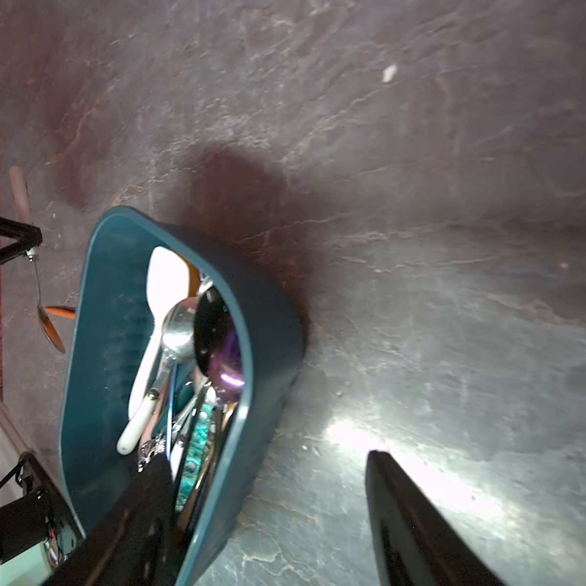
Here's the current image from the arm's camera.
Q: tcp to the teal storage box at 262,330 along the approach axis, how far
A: approx. 67mm
